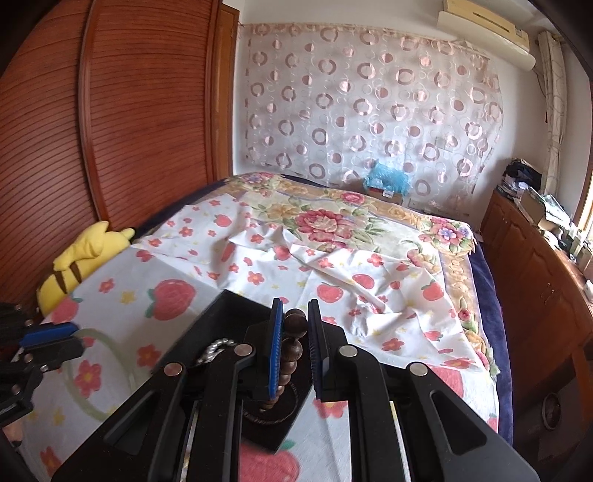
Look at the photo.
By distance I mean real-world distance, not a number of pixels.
Distance (pixel <300, 123>, pixel <312, 217>):
1171 mm
Euclidean distance pixel <272, 182> to pixel <128, 227>:
835 mm
more distant of pixel <128, 227> / pixel <192, 130>:
pixel <192, 130>
pixel <272, 182> z-depth:
1305 mm
